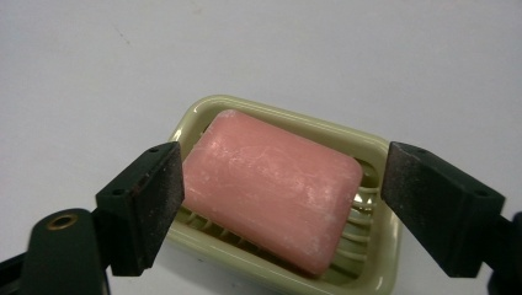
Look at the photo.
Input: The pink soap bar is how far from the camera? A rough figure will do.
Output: 12 cm.
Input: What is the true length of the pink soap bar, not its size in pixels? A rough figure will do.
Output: 7 cm.
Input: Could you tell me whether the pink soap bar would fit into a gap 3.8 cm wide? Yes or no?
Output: No.
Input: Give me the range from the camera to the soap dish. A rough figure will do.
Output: 11 cm.
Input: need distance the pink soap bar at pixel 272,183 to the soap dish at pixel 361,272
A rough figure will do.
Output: 5 cm.
